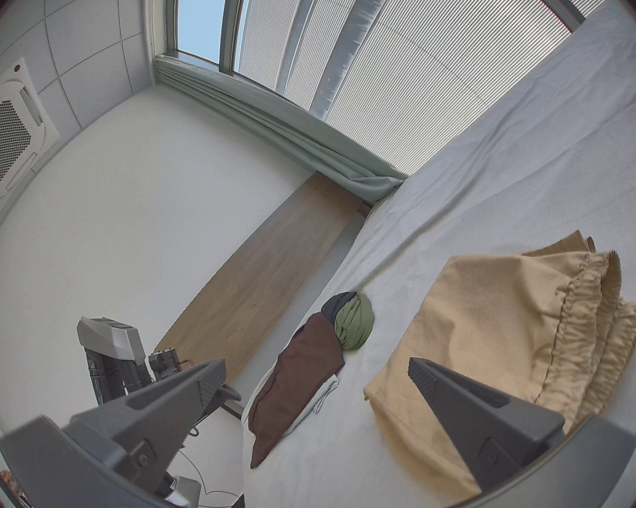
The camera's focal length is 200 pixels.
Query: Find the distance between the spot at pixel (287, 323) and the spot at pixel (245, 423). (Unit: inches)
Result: 19.5 inches
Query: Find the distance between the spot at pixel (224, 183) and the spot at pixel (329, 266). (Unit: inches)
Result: 33.0 inches
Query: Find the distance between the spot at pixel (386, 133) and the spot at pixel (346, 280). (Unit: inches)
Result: 33.5 inches
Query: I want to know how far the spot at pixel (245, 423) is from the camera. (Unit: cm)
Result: 57.4 centimeters
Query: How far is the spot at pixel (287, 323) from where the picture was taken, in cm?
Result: 95.8 centimeters
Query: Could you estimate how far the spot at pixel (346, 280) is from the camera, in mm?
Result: 778 millimeters
